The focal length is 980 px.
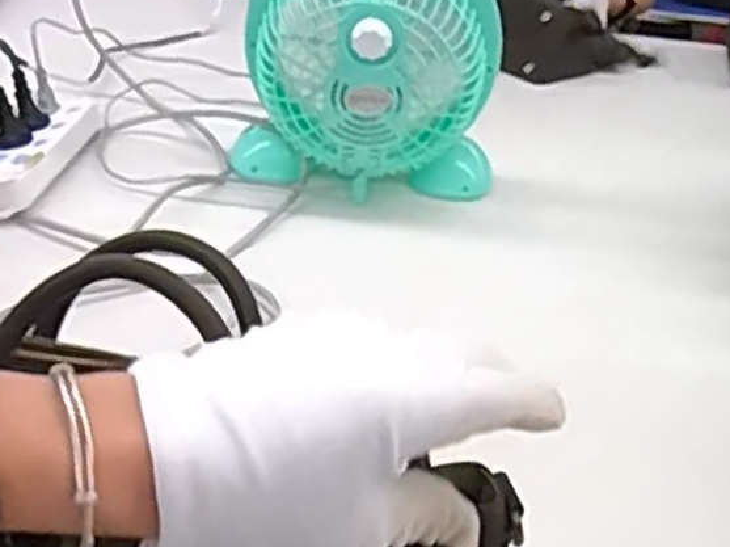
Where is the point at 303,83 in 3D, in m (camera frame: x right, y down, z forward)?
(-0.053, -0.164, 0.848)

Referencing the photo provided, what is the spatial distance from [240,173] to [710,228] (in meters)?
0.450

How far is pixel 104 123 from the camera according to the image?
3.272 ft

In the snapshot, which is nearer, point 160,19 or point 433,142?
point 433,142

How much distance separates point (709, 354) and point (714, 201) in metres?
0.272

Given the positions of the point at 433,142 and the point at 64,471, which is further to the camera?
the point at 433,142

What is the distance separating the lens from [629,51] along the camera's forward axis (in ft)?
4.448

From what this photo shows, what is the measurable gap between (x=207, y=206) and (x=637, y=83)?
669 millimetres

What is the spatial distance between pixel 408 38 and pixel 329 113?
0.094 metres

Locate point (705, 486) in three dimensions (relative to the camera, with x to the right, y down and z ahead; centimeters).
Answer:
(21.5, 13.4, 61.2)

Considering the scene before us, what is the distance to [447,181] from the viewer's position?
931 millimetres

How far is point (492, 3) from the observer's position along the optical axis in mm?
853

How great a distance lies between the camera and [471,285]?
78.7 centimetres

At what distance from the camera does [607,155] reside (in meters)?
1.046

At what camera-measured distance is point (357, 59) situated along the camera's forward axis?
806 millimetres

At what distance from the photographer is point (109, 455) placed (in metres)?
0.299

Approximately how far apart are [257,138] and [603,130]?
1.379 feet

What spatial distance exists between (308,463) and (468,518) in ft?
0.245

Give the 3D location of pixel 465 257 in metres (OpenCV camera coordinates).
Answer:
(0.086, -0.013, 0.829)

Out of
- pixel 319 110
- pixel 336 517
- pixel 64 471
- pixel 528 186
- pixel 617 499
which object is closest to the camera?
pixel 64 471

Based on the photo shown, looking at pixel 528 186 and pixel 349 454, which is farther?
pixel 528 186

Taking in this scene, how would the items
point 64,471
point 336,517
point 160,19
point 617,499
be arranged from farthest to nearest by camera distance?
1. point 160,19
2. point 617,499
3. point 336,517
4. point 64,471

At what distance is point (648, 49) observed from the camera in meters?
1.371
